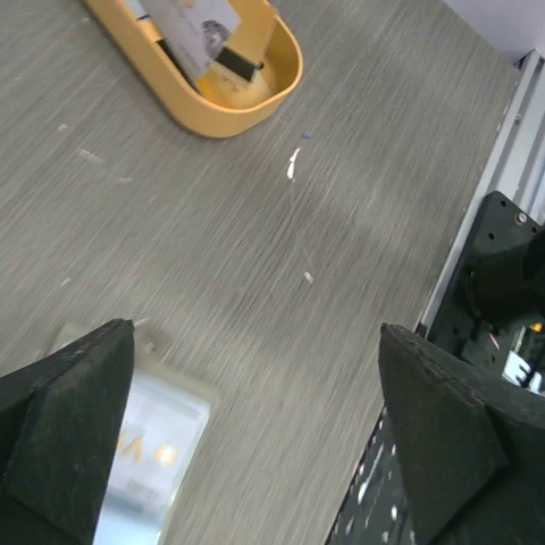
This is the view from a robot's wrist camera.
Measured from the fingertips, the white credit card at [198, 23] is 264 mm away.
